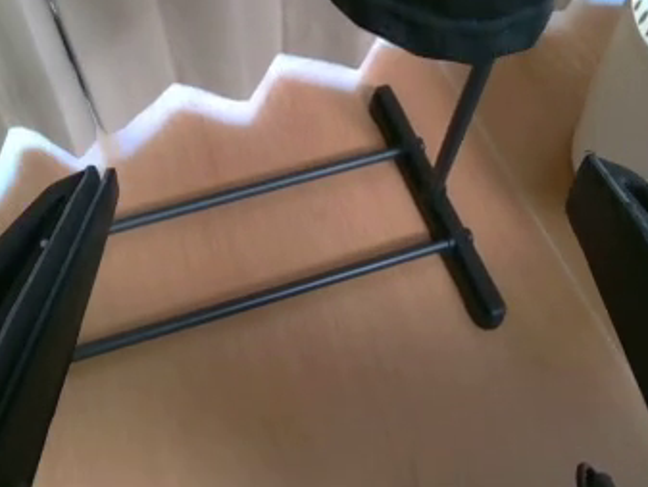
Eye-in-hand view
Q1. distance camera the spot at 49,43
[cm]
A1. 73.1

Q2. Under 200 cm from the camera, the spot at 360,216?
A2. yes

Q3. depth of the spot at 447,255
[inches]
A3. 34.7

